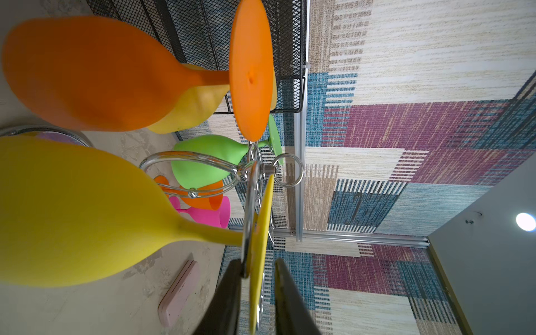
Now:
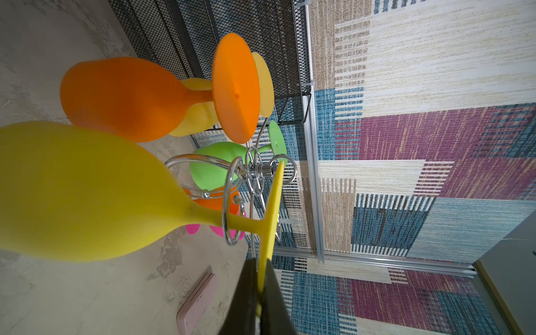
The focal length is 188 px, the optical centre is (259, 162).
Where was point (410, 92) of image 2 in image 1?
[401, 82]
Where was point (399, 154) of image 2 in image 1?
[382, 142]
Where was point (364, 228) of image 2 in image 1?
[340, 209]
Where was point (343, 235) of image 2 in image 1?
[321, 216]
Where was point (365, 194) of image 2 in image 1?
[345, 179]
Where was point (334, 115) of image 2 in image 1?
[324, 101]
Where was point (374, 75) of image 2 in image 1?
[370, 61]
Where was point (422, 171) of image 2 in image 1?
[400, 159]
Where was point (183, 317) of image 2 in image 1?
[165, 309]
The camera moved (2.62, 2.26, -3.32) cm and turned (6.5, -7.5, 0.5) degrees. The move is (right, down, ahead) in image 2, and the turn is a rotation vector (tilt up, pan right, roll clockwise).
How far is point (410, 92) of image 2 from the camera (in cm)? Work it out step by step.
In image 1: (401, 82)
Lens distortion: small
Corrected for the turn = (401, 82) rotated by (-6.5, 7.5, -0.5) degrees = (436, 97)
Shift in x = 436 - 410 = 26 px
Pixels from centre = 436 - 259 = 177 px
Depth = (focal length * move right - pixels from centre * move ahead) / shift = (188 * 2.62 - 177 * (-3.32)) / 26 = (492.56 - (-587.64)) / 26 = 1080.2 / 26 = 41.5 cm
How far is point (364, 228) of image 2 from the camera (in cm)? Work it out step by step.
In image 1: (340, 209)
Lens distortion: small
Corrected for the turn = (340, 209) rotated by (-6.5, 7.5, -0.5) degrees = (376, 236)
Shift in x = 376 - 364 = 12 px
Pixels from centre = 376 - 259 = 117 px
Depth = (focal length * move right - pixels from centre * move ahead) / shift = (188 * 2.62 - 117 * (-3.32)) / 12 = (492.56 - (-388.44)) / 12 = 881 / 12 = 73.4 cm
